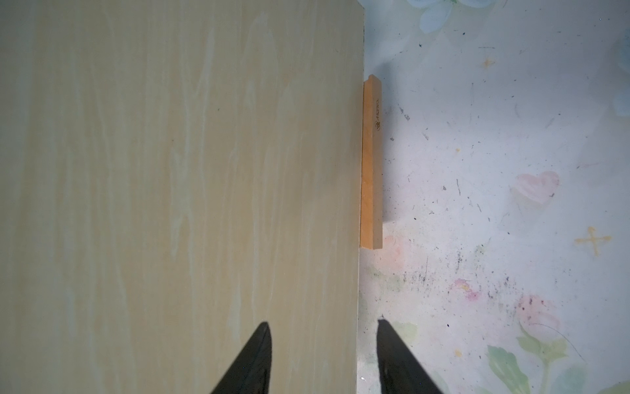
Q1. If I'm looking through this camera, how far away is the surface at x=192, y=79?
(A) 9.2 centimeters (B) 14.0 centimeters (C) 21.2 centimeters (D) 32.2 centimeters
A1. B

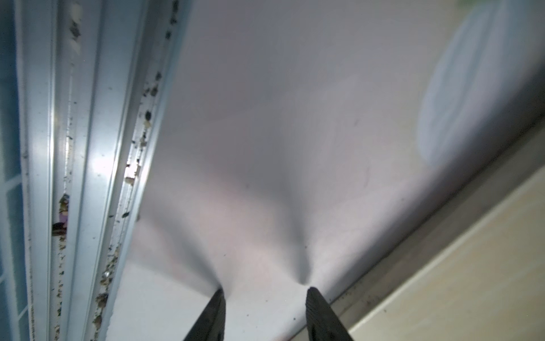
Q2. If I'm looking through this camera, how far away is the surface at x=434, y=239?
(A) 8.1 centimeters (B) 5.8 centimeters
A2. A

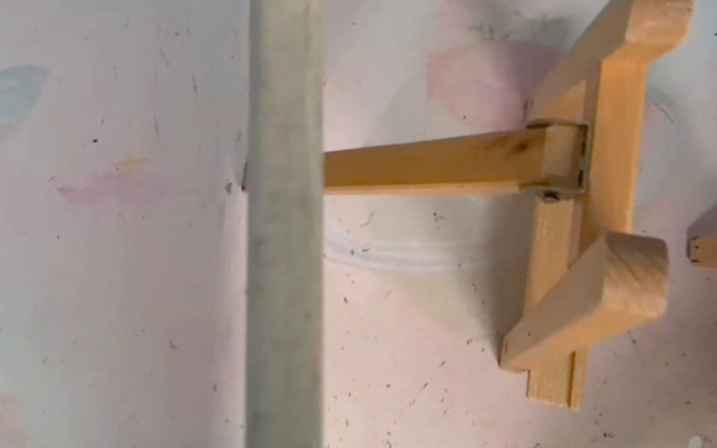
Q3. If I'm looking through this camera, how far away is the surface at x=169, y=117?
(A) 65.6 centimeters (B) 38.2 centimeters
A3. B

